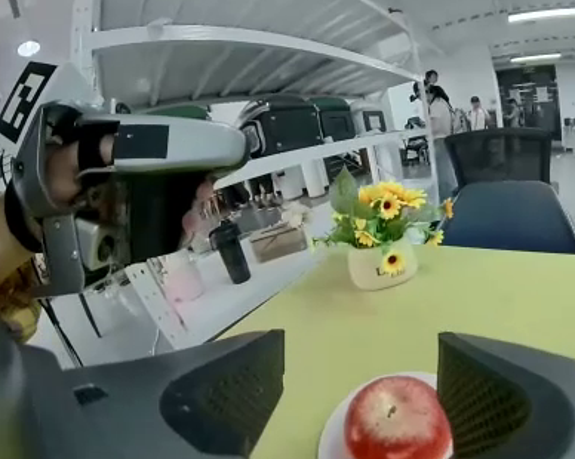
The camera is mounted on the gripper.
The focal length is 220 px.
Range to the spot at pixel (543, 91)? Answer in a sentence. Answer: The distance from the camera to the spot at pixel (543, 91) is 2343mm.
Range to the apple at (397, 427)? Answer in a sentence. Answer: The distance from the camera to the apple at (397, 427) is 102mm.
Range to the spot at pixel (393, 430)? Answer in a sentence. Answer: The distance from the camera to the spot at pixel (393, 430) is 102mm.
Range to the spot at pixel (383, 163)? Answer in a sentence. Answer: The distance from the camera to the spot at pixel (383, 163) is 1951mm.
Range to the spot at pixel (242, 403)? Answer in a sentence. Answer: The distance from the camera to the spot at pixel (242, 403) is 78mm.
Range to the spot at pixel (350, 185)? Answer in a sentence. Answer: The distance from the camera to the spot at pixel (350, 185) is 324mm.
please estimate depth for the spot at pixel (424, 394)
Answer in a sentence. Answer: By my estimate, the spot at pixel (424, 394) is 113mm from the camera.
Depth of the spot at pixel (516, 190) from the viewer? Answer in a sentence. Answer: The camera is separated from the spot at pixel (516, 190) by 421mm.
